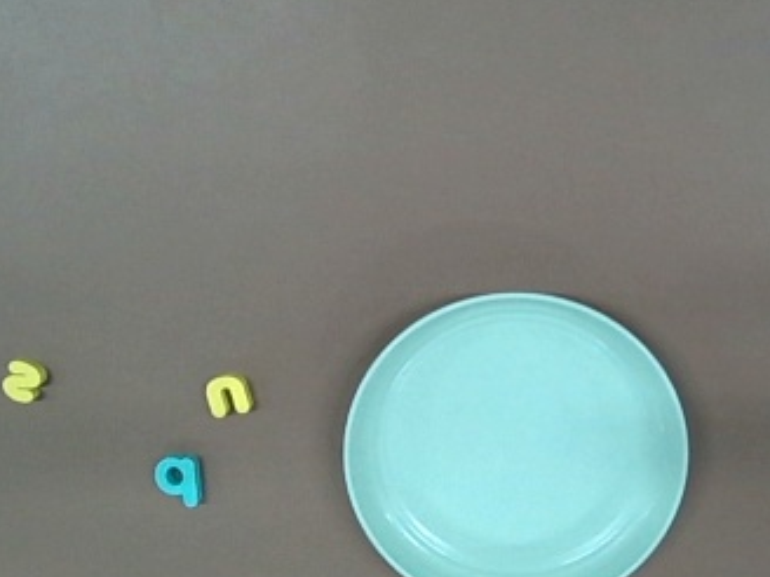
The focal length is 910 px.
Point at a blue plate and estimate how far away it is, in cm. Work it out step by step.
Location: (512, 437)
Endpoints: (346, 453), (686, 453)
Span in pixels = 686 - 346 = 340 px
Actual span ≈ 19.7 cm
Distance from the camera = focal length × actual span / span in pixels = 910 × 19.7 / 340 = 52.7 cm
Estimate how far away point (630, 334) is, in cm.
50.5
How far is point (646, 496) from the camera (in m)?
0.543
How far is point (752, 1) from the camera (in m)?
0.488
